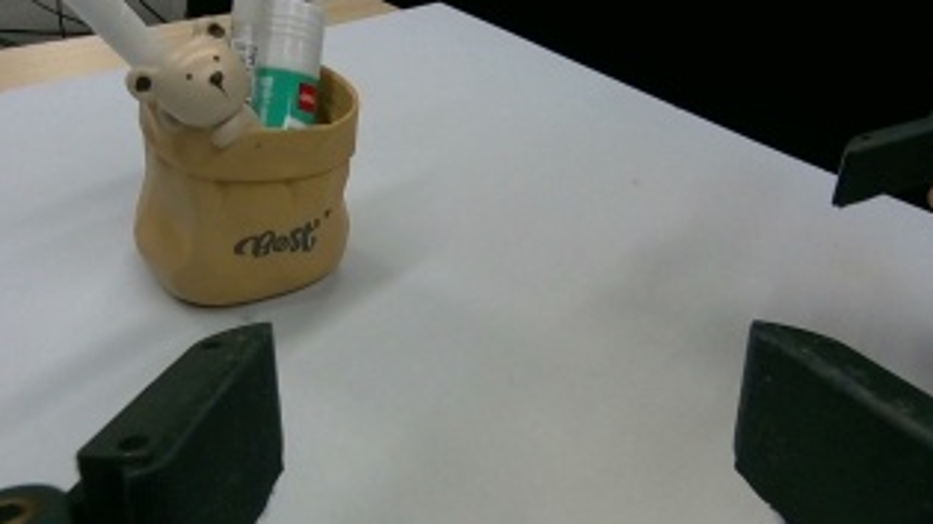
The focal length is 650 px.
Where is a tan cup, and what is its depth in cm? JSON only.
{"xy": [244, 217], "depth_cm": 22.9}
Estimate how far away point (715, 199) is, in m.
0.419
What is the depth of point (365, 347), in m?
0.258
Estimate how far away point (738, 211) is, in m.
0.410
